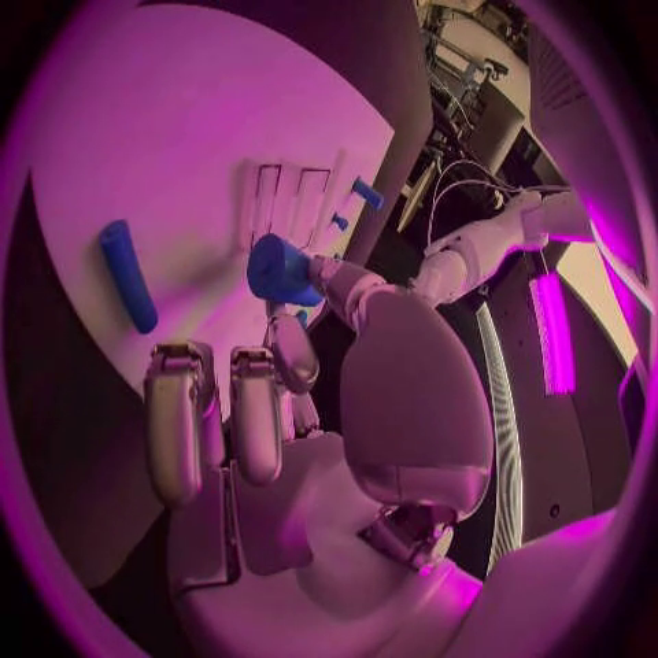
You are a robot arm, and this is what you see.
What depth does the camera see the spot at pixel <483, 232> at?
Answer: 29.3 centimeters
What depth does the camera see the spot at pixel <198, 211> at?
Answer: 8.4 centimeters
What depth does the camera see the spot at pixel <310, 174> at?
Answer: 12.9 centimeters
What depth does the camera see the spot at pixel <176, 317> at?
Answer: 10.7 centimeters
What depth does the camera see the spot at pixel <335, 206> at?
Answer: 22.0 centimeters
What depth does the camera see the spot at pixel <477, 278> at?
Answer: 29.7 centimeters
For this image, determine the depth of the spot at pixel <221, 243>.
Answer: 11.3 centimeters
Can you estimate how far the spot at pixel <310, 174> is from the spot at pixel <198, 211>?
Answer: 8.8 centimeters
